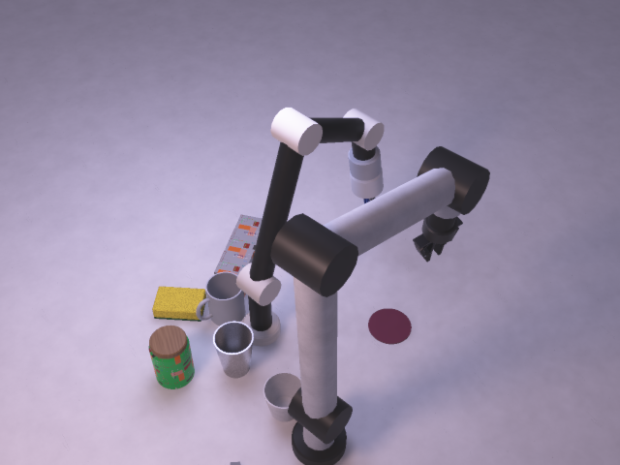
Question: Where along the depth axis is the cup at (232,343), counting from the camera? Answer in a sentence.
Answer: The cup at (232,343) appears at a camera distance of 1.55 m.

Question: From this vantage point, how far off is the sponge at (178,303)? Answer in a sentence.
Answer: The sponge at (178,303) has a depth from the camera of 1.64 m.

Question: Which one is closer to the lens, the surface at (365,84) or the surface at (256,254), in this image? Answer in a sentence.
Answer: Out of the surface at (365,84) and the surface at (256,254), closest to the camera is the surface at (256,254).

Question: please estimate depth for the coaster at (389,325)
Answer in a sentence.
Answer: The z-distance from the camera to the coaster at (389,325) is 1.64 m.

